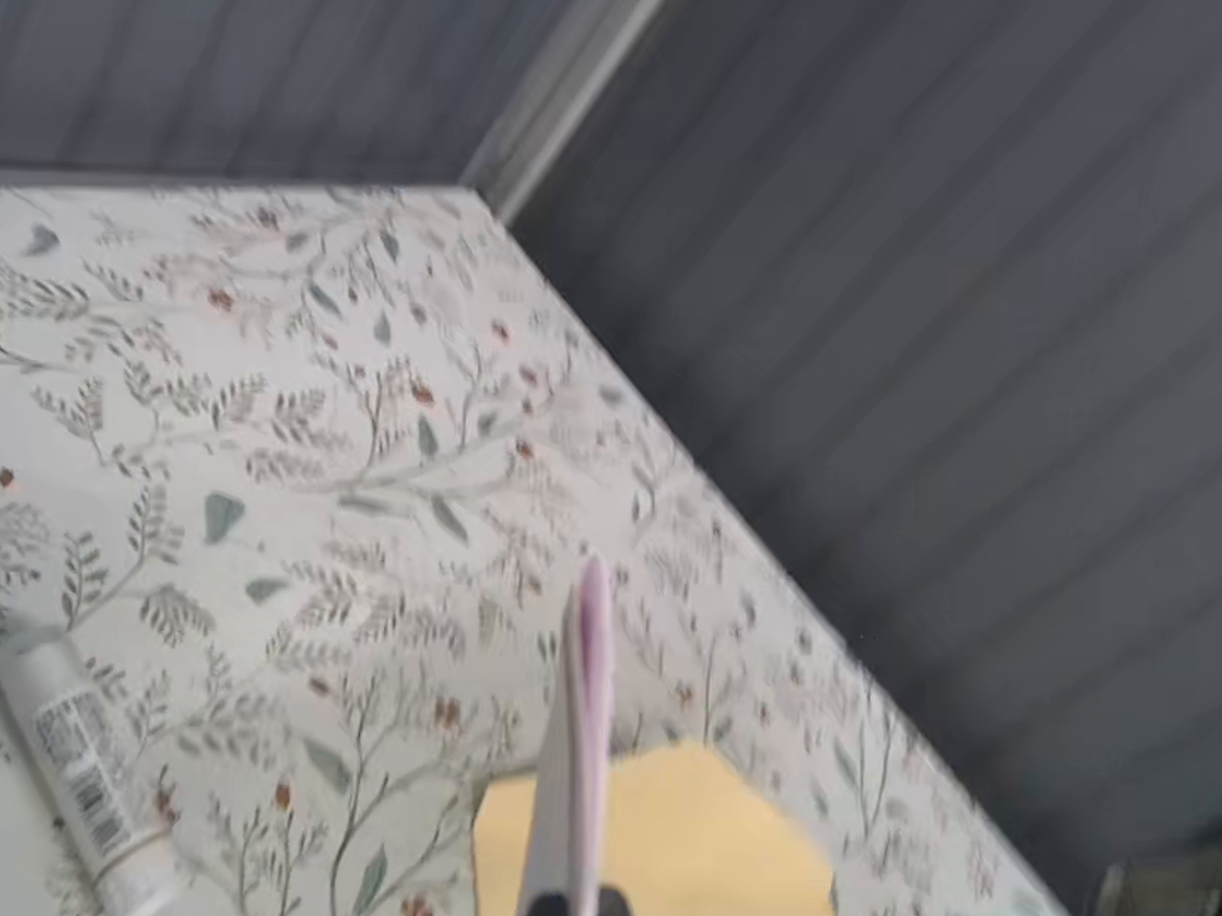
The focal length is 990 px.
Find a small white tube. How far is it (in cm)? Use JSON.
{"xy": [37, 668], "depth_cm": 33.8}
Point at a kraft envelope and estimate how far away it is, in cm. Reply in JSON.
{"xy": [724, 877], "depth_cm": 48.8}
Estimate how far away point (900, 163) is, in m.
0.687
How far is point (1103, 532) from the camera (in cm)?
64.6
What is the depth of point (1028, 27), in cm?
63.1
